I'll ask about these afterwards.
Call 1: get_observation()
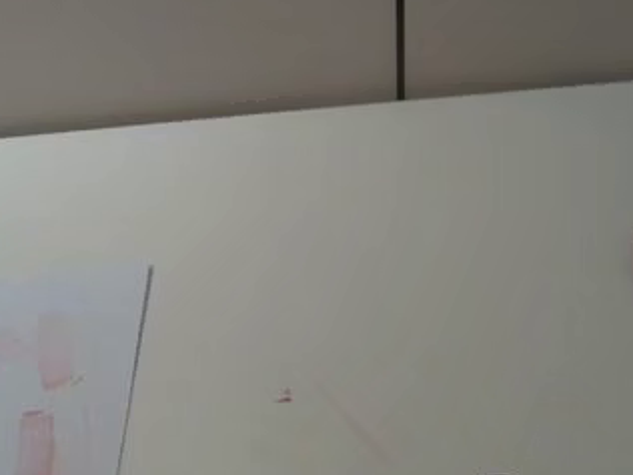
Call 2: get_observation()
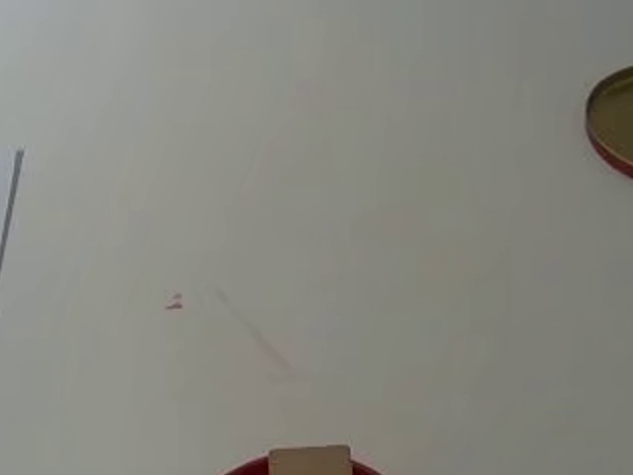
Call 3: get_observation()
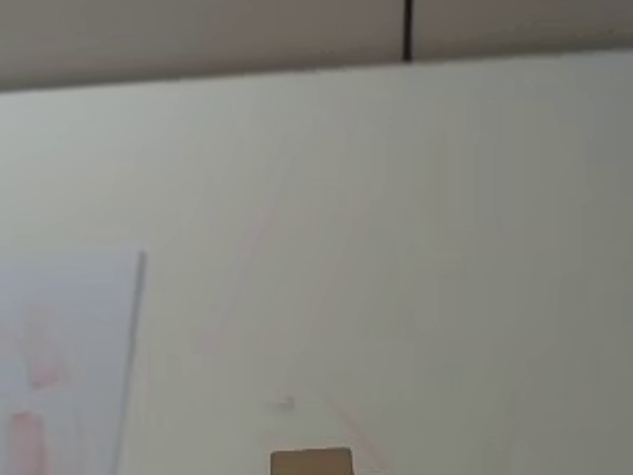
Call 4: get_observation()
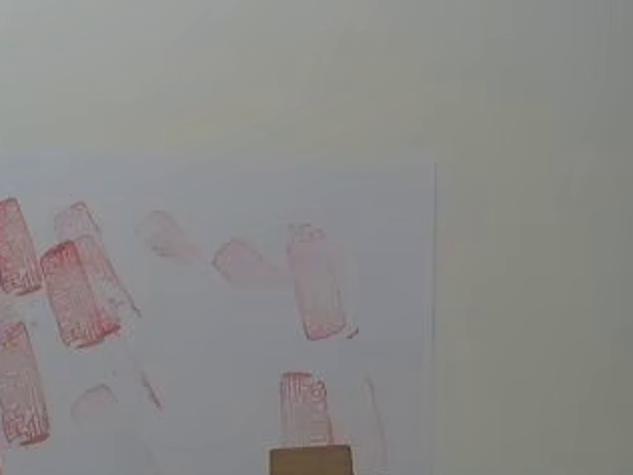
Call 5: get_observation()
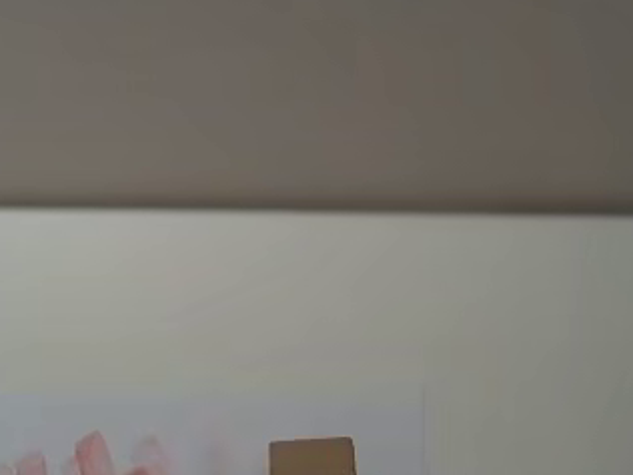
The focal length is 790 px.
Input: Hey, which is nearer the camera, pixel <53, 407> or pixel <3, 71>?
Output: Pixel <53, 407>
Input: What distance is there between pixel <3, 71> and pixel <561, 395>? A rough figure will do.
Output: ~30 cm
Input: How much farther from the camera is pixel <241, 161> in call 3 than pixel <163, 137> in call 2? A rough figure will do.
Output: 7 cm
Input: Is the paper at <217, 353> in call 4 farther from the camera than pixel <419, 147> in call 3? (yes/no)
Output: No
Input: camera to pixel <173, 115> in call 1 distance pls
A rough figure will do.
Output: ~45 cm
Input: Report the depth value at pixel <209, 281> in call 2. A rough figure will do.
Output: ~25 cm
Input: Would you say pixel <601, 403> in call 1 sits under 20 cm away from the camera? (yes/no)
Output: No
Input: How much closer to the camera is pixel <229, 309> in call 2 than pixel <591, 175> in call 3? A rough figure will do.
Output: 11 cm
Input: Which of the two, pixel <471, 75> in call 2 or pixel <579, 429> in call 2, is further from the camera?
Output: Pixel <471, 75> in call 2
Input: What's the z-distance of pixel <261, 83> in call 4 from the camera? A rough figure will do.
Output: ~28 cm
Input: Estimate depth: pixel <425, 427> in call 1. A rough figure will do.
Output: ~28 cm
